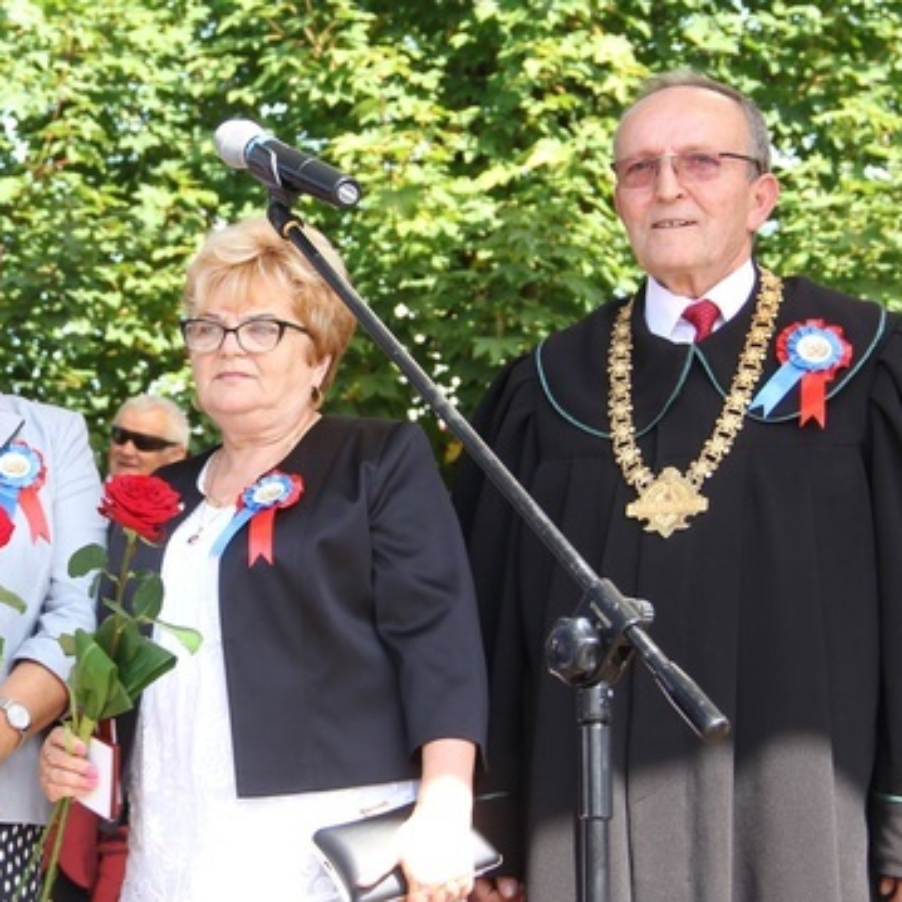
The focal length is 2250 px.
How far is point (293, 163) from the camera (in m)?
3.69
